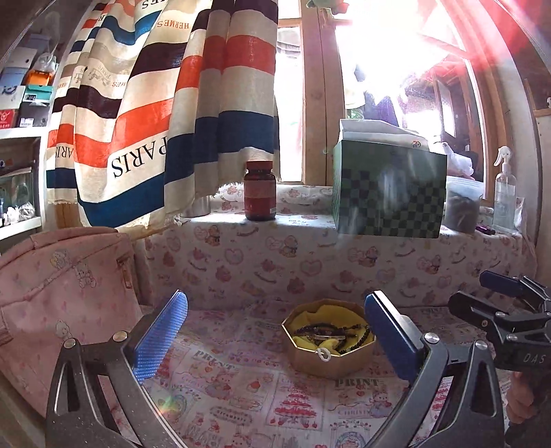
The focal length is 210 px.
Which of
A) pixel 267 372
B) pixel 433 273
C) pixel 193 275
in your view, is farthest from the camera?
pixel 193 275

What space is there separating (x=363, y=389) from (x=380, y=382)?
0.025m

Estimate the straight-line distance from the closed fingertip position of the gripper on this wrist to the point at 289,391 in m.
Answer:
0.146

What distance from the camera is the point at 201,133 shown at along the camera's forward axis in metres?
0.258

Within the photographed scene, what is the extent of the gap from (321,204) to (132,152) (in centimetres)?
38.3

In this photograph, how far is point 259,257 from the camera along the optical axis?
1.163 ft

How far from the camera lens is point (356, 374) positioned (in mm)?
194

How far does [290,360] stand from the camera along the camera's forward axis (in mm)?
225

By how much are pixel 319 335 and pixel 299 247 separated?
0.467ft

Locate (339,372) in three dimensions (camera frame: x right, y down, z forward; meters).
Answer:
(0.072, 0.159, 0.190)

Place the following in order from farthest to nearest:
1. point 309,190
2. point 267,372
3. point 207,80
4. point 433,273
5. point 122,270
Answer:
point 309,190 > point 433,273 > point 207,80 > point 267,372 > point 122,270

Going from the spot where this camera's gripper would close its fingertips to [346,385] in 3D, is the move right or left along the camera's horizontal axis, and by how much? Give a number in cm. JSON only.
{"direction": "right", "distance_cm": 8.1}

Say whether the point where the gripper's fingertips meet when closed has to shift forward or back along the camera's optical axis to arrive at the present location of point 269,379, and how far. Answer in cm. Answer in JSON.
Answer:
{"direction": "forward", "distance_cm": 6.7}

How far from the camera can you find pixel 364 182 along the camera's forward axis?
26.7cm

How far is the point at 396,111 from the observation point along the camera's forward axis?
662 mm

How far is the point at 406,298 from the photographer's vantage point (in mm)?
324

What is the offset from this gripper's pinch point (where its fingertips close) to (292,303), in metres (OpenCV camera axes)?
(0.033, 0.097, 0.233)

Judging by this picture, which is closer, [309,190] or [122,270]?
[122,270]

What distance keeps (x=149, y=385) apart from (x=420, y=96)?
1.402 metres

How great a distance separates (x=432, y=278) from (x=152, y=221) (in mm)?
549

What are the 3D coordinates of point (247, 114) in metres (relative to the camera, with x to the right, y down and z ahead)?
(-0.040, -0.173, 0.282)

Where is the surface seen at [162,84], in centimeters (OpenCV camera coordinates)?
(-21.4, -28.0, 29.2)

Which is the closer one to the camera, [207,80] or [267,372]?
[267,372]

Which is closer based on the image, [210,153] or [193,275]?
[210,153]

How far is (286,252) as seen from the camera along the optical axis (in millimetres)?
344

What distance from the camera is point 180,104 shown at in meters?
0.251

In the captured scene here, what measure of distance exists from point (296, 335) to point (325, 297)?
122mm
